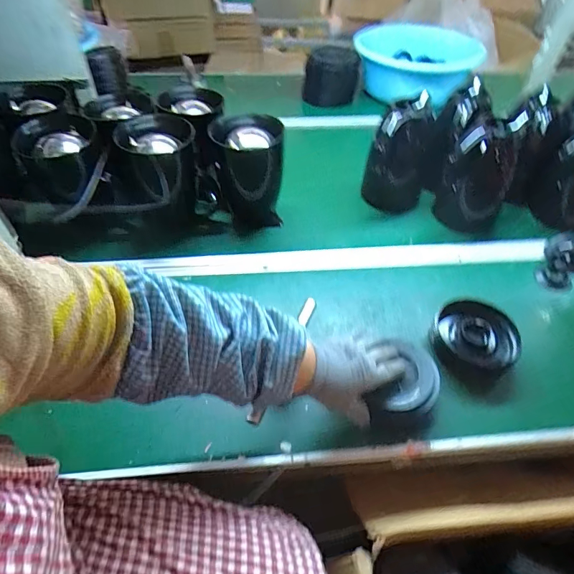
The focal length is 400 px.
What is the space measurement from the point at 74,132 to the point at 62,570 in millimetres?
644

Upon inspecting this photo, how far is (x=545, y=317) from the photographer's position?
2.320 ft

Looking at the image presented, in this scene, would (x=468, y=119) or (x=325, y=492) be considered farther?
(x=468, y=119)

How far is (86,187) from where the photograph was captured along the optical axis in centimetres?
73.3

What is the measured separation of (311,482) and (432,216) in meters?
0.584

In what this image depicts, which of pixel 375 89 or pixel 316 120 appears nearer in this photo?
pixel 316 120

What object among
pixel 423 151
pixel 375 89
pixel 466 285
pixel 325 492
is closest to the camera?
pixel 325 492

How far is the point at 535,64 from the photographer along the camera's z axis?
3.657ft

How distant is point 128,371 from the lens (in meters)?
0.339

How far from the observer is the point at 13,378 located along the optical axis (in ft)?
0.794

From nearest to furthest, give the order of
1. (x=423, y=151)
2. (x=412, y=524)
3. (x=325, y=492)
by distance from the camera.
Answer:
(x=412, y=524)
(x=325, y=492)
(x=423, y=151)

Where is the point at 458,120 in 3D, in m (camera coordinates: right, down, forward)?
(0.339, -0.327, 0.788)

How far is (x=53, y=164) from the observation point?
69.0 cm

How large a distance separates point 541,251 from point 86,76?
1.091 meters

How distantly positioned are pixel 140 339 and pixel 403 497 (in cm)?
52.6

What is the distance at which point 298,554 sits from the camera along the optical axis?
38.1cm

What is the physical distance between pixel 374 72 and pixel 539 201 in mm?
679

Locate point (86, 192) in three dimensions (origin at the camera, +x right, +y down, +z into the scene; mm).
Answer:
(-376, -177, 748)

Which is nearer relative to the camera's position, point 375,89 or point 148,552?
point 148,552

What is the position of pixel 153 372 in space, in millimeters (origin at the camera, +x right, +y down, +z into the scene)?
(-118, 76, 353)

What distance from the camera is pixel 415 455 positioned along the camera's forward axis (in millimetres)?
520

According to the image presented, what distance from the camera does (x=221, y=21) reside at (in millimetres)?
1787

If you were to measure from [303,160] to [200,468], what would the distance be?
713 millimetres
